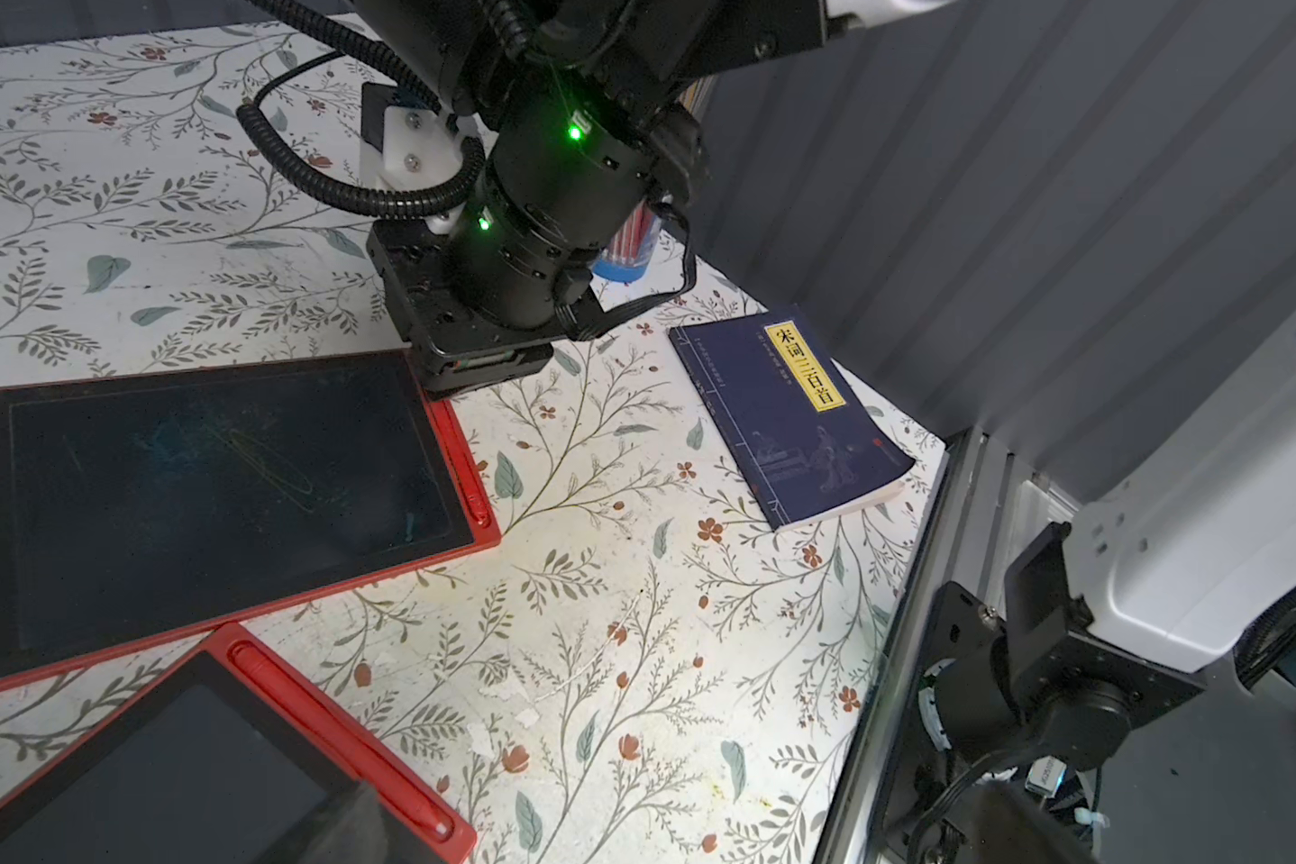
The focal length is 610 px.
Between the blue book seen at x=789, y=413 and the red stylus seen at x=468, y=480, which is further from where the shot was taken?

the blue book

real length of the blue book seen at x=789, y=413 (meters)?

roughly 0.187 m

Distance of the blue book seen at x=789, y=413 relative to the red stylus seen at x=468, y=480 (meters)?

roughly 0.252 m

